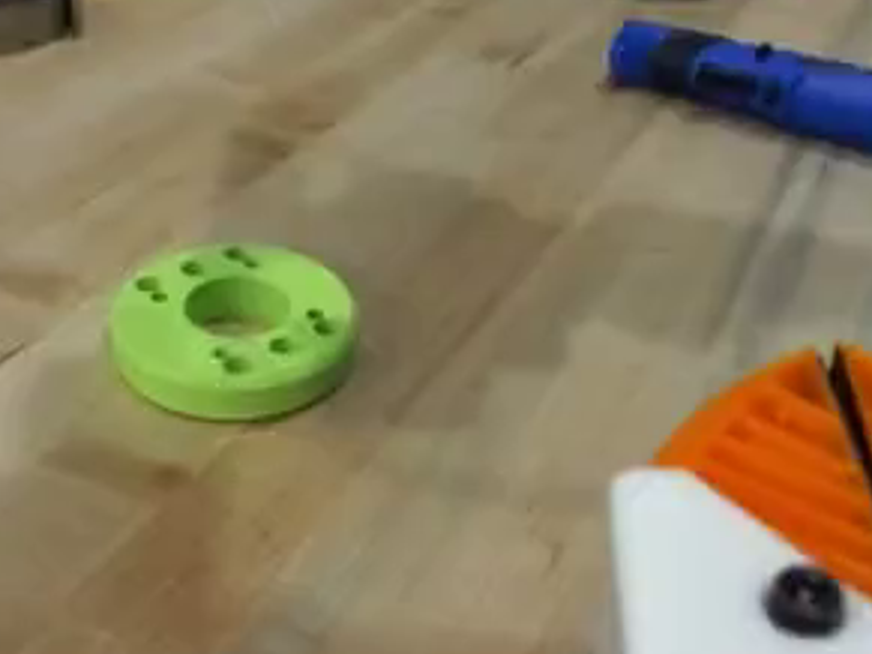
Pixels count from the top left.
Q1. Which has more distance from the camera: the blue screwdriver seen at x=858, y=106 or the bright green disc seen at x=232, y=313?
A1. the blue screwdriver

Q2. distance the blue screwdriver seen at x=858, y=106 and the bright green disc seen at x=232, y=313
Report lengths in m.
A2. about 0.379 m

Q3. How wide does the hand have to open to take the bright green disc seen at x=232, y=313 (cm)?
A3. about 8.5 cm

